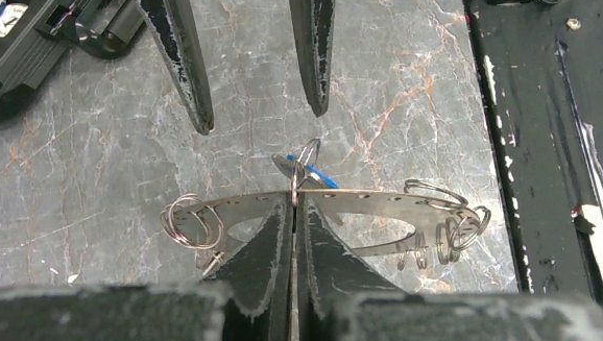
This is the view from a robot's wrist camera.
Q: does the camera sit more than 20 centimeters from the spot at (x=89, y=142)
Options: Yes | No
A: Yes
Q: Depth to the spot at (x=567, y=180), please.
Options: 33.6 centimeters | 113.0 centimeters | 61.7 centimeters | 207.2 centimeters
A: 33.6 centimeters
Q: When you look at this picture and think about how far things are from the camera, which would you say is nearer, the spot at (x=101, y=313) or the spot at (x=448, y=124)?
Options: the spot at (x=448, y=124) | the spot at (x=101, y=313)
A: the spot at (x=101, y=313)
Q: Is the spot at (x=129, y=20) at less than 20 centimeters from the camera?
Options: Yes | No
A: No
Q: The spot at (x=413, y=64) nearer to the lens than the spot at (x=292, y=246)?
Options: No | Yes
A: No
